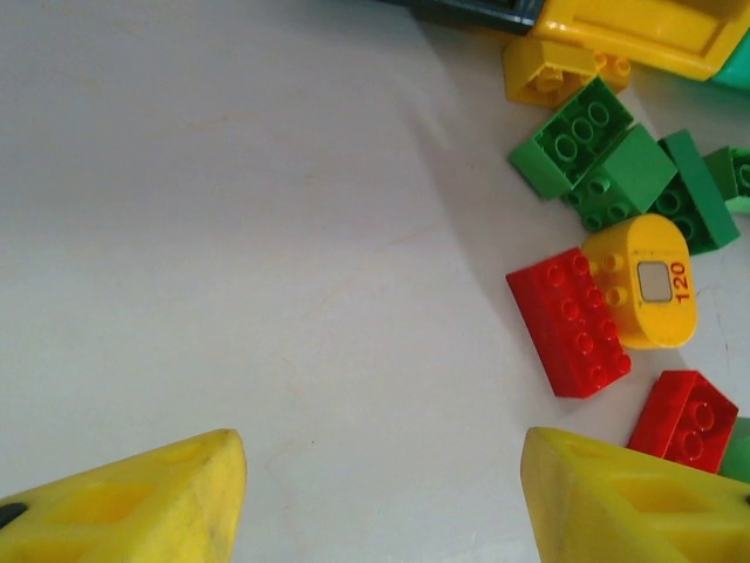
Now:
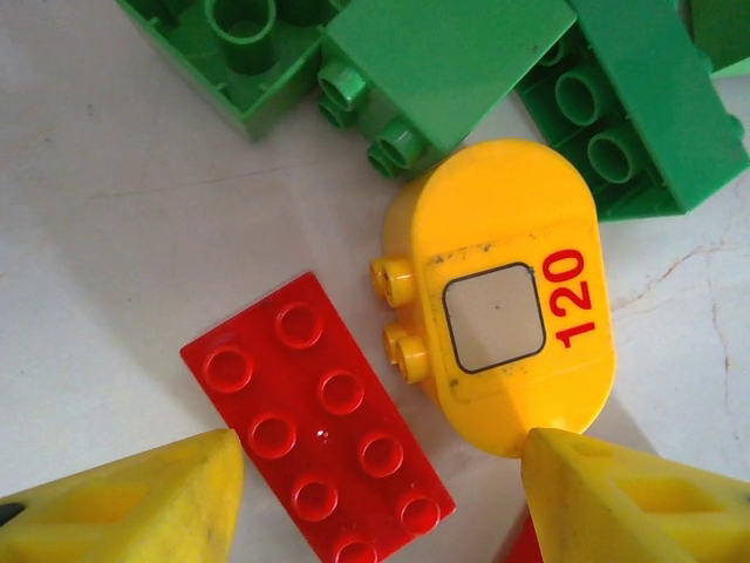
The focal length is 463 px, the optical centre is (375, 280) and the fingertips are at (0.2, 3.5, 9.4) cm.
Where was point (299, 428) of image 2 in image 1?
[579, 309]
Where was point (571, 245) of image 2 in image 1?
[680, 261]
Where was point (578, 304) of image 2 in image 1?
[683, 285]
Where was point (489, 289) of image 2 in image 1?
[652, 269]
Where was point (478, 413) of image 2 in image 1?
[648, 319]
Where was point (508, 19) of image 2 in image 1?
[658, 167]
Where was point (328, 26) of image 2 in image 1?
[604, 163]
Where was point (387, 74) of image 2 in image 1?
[622, 181]
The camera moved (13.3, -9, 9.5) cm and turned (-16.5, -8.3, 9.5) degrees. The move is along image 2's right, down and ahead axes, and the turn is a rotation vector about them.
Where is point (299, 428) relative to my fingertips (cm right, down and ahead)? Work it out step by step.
Match in image 1: (579, 309)
Lens distortion: small
Without the rotation = (579, 309) rotated by (16.5, 8.3, -9.5) degrees = (665, 126)
Shift in x = 665 - 299 = 366 px
Pixels from centre = 665 - 375 = 290 px
Depth = (focal length * move right - pixels from centre * move ahead) / shift = (463 * 13.3 - 290 * 9.5) / 366 = (6157.9 - 2755) / 366 = 3402.9 / 366 = 9.3 cm
Right of the camera = (x - centre x) * depth / focal length = (299 - 375) * 9.3 / 463 = -1.5 cm
Down from the camera = (y - centre y) * depth / focal length = (428 - 280) * 9.3 / 463 = 3.0 cm
From the fingertips = (right, down, depth) - fingertips = (-1.5, 3.0, 9.3) - (0.2, 3.5, 9.4) = (-1.7, -0.5, -0.1) cm
Between the fingers? yes
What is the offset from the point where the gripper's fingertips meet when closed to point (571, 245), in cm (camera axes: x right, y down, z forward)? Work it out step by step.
Match in image 1: (680, 261)
Lens distortion: small
Without the rotation = (680, 261) rotated by (16.5, 8.3, -9.5) degrees = (796, 42)
Shift in x = 796 - 571 = 225 px
Pixels from centre = 796 - 375 = 421 px
Depth = (focal length * move right - pixels from centre * move ahead) / shift = (463 * 13.3 - 421 * 9.5) / 225 = (6157.9 - 3999.5) / 225 = 2158.4 / 225 = 9.6 cm
Right of the camera = (x - centre x) * depth / focal length = (571 - 375) * 9.6 / 463 = 4.1 cm
Down from the camera = (y - centre y) * depth / focal length = (245 - 280) * 9.6 / 463 = -0.7 cm
From the fingertips = (right, down, depth) - fingertips = (4.1, -0.7, 9.6) - (0.2, 3.5, 9.4) = (3.9, -4.2, 0.2) cm
Between the fingers? no
